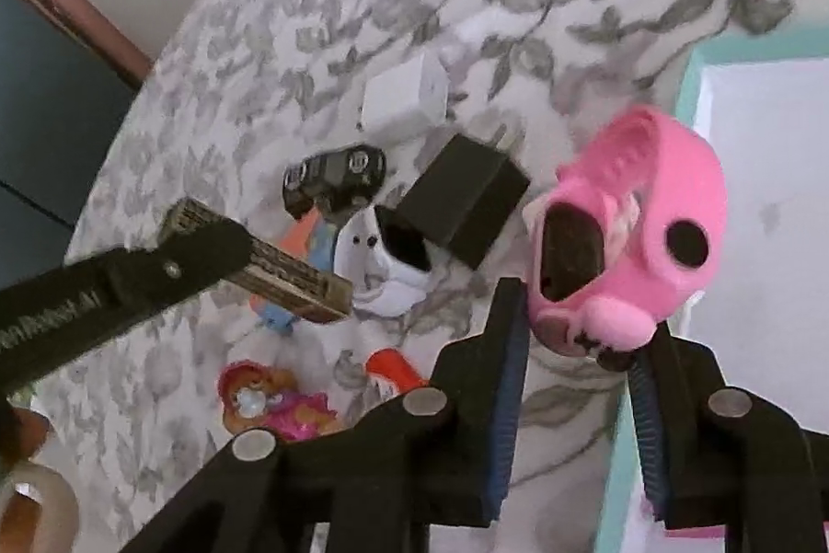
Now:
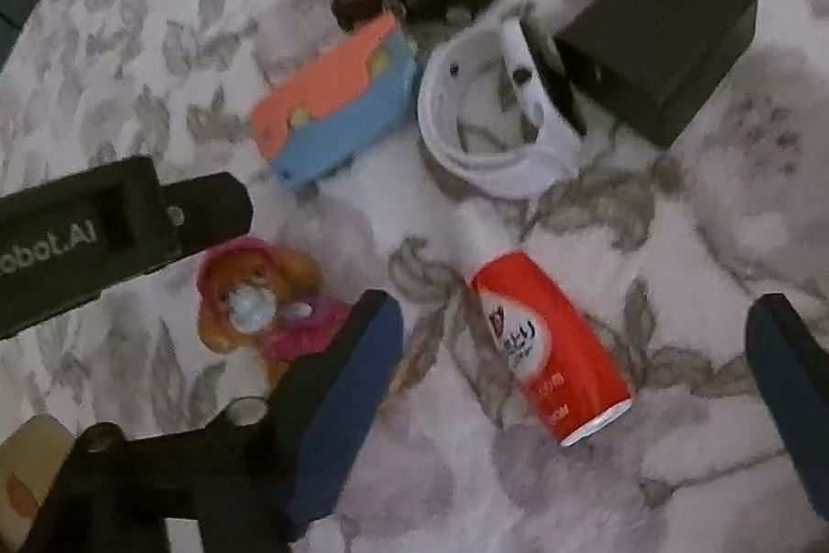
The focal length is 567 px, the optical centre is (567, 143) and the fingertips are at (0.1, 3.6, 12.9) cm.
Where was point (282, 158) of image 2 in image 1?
[268, 311]
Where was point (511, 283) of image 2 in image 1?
[381, 367]
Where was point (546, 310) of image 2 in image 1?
[402, 382]
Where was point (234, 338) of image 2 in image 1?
[243, 422]
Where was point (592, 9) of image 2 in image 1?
[413, 188]
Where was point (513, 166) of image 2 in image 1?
[380, 297]
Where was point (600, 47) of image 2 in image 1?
[414, 215]
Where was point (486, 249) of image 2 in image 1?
[373, 350]
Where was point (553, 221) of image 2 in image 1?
[417, 327]
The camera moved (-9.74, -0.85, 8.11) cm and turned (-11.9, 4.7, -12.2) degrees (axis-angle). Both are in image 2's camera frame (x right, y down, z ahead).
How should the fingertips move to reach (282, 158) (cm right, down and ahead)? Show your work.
Same point in image 1: (268, 311)
Lens distortion: too large to triangulate
Depth by eye ≈ 18.6 cm
Right of the camera ≈ -10.3 cm
Down from the camera ≈ 0.5 cm
From the fingertips = (right, down, depth) − fingertips = (-10.3, 0.5, 18.6) − (0.1, 3.6, 12.9) = (-10.4, -3.1, 5.7) cm
Would closing now pinch that exact spot? no
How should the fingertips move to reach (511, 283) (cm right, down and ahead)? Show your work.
Same point in image 1: (381, 367)
Lens distortion: too large to triangulate
Depth by eye ≈ 14.7 cm
Right of the camera = (x − centre x) × depth / focal length = (511 − 567) × 14.7 / 567 = -1.5 cm
Down from the camera = (y − centre y) × depth / focal length = (283 − 143) × 14.7 / 567 = 3.6 cm
From the fingertips = (right, down, depth) − fingertips = (-1.5, 3.6, 14.7) − (0.1, 3.6, 12.9) = (-1.6, 0.0, 1.8) cm
Would closing now pinch that exact spot? no
